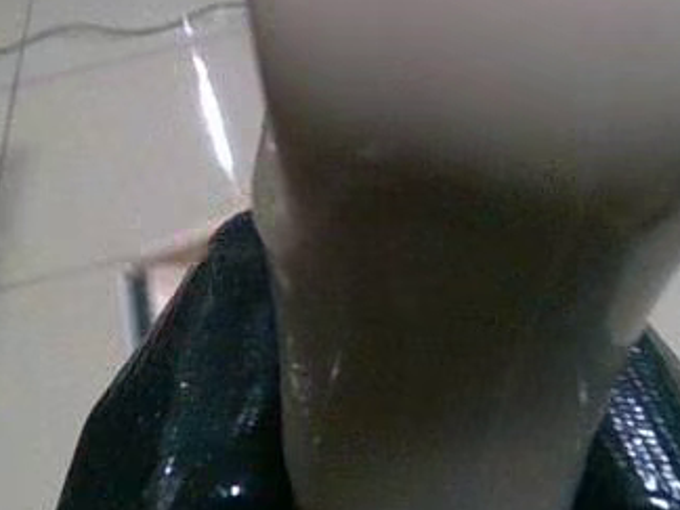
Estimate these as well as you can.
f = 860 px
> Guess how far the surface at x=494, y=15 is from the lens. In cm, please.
approximately 5.4 centimetres
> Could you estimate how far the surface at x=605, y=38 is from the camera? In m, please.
approximately 0.054 metres
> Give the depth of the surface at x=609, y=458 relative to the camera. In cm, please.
approximately 6.1 centimetres
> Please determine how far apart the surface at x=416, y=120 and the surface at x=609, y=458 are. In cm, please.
approximately 2.7 centimetres
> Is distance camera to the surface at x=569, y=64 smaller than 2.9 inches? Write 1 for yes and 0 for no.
1
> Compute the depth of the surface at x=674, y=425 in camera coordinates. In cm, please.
approximately 6.4 centimetres
